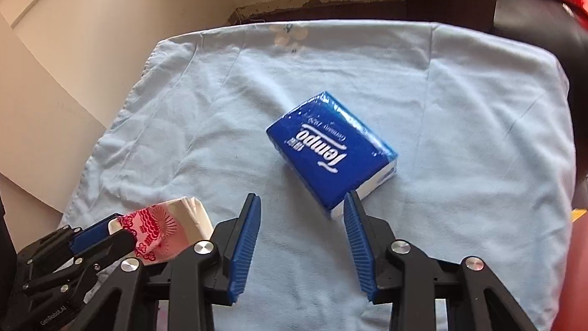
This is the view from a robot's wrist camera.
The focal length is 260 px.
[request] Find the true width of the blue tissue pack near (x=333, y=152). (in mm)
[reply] 51 millimeters.
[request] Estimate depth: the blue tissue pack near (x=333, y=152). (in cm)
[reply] 15.1 centimeters.
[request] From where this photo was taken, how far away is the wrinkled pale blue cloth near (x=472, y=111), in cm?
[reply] 16.0 centimeters.
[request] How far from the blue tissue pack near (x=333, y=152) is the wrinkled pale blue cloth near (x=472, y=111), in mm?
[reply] 112 millimeters.
